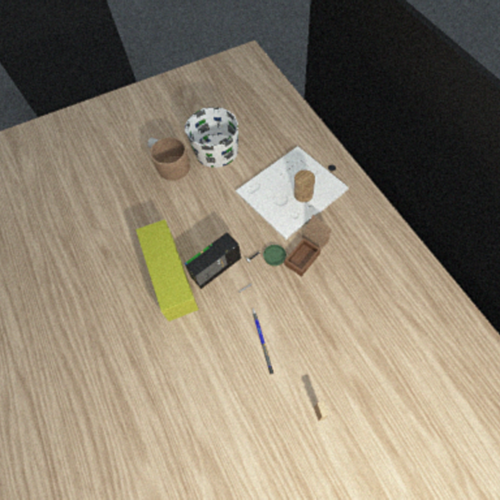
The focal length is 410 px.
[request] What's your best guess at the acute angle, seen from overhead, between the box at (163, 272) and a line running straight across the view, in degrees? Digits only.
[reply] 69
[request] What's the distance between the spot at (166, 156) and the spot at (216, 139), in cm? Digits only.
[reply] 13.7
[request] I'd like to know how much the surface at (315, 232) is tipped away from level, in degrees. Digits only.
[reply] 61
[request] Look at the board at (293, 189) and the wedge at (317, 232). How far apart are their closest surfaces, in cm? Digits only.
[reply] 1.5
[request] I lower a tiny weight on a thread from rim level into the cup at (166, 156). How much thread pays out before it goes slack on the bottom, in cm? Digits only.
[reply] 6.0
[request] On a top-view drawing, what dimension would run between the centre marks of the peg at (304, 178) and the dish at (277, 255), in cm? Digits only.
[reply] 17.5
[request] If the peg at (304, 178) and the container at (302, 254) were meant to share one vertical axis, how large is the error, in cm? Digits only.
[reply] 16.8
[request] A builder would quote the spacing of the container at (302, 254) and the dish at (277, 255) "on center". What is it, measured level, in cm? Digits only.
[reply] 6.1
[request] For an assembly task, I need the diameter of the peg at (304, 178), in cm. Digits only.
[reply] 4.7
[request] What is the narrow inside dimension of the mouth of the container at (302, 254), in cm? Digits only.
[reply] 3.7
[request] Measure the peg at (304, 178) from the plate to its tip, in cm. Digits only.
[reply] 6.3
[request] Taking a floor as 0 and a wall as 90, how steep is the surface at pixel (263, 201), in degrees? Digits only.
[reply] 0
